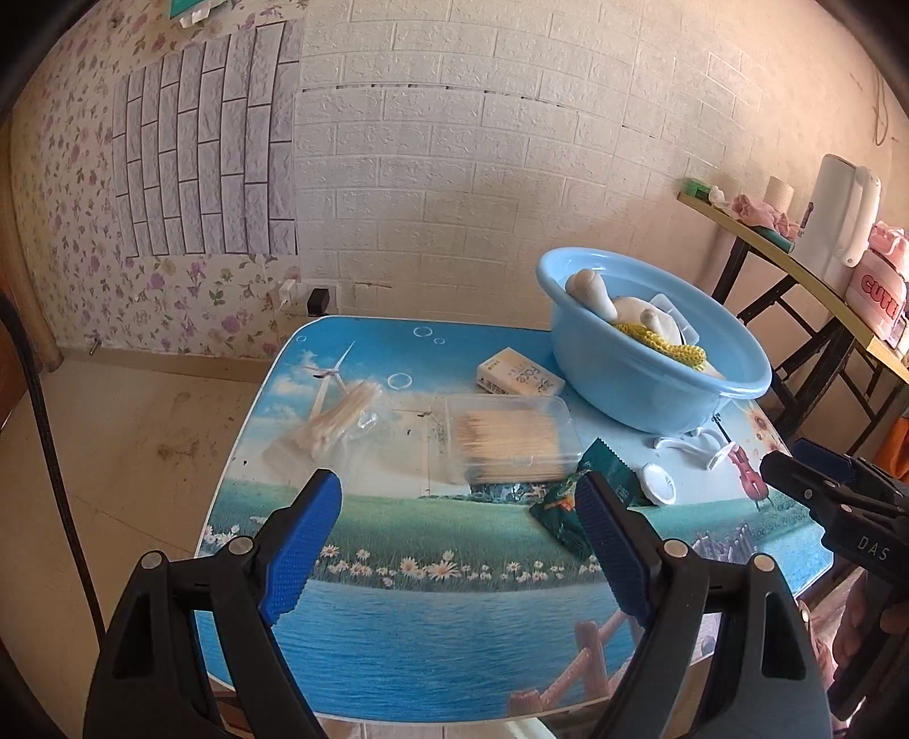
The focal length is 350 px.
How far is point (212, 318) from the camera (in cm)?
83.8
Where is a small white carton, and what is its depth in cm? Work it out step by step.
Location: (520, 376)
Edge pixels: (477, 368), (553, 374)
Size in the image = sqrt((553 - 477)^2 + (374 - 368)^2) = 76 px
Real size ≈ 6.7 cm
Depth = focal length * real size / size in the image = 350 * 6.7 / 76 = 30.9 cm
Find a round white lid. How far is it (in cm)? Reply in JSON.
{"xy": [659, 484], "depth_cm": 22.4}
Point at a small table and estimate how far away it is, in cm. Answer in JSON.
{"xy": [398, 637], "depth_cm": 14.4}
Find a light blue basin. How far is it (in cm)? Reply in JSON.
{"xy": [671, 393], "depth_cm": 22.4}
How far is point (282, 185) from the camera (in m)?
0.619
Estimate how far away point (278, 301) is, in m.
0.818
